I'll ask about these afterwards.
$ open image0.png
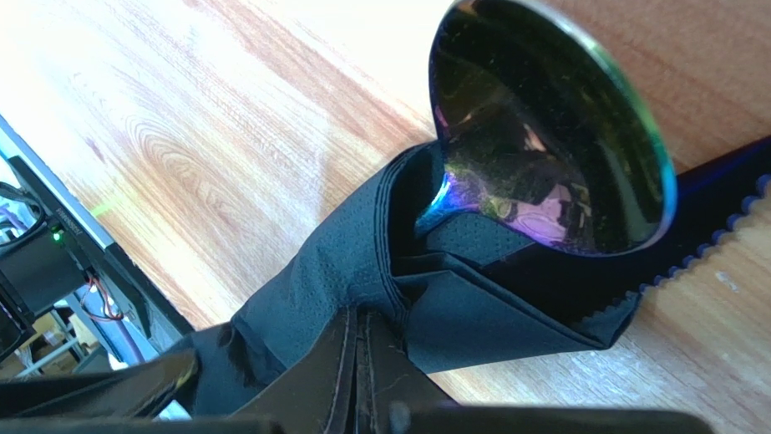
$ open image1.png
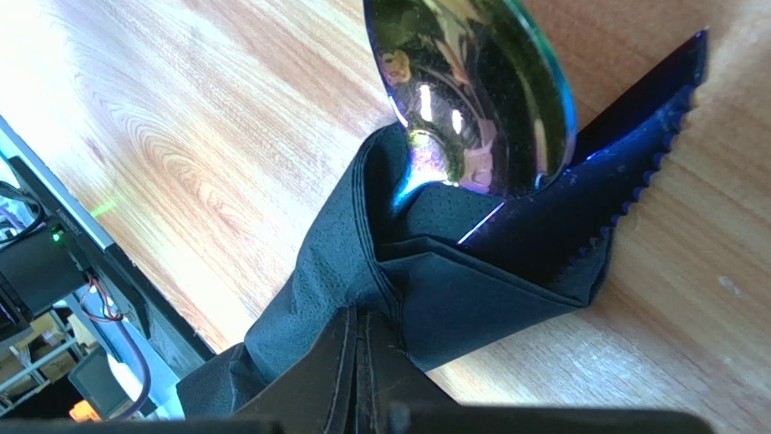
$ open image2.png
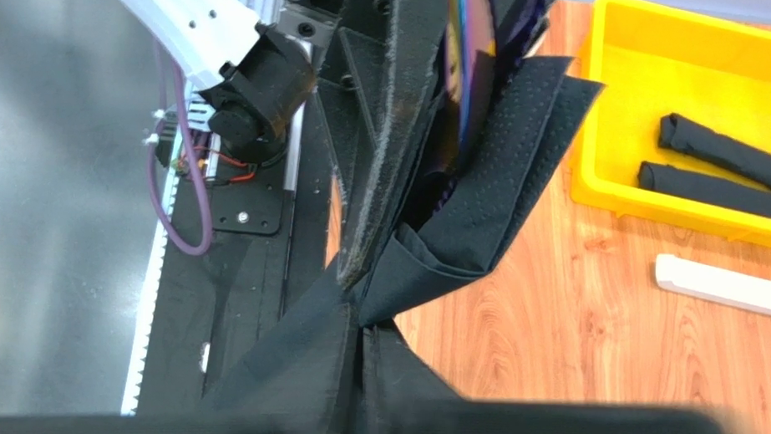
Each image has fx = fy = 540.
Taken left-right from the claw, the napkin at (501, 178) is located 3.0 cm to the right.
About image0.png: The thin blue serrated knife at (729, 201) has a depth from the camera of 7.0 cm.
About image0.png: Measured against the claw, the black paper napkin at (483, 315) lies right.
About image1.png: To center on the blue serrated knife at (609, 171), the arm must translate right.
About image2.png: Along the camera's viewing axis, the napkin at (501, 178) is 10.9 cm out.
